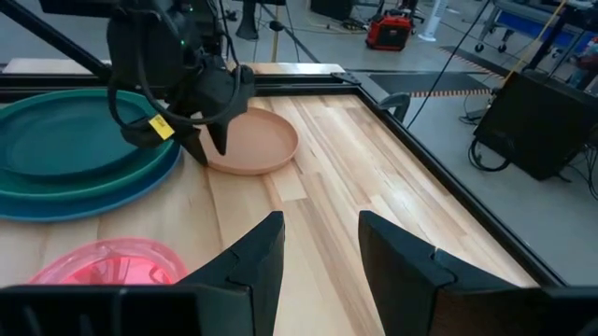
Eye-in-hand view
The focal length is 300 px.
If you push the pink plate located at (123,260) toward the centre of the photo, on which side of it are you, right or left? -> left
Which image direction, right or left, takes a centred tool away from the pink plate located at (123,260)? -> right
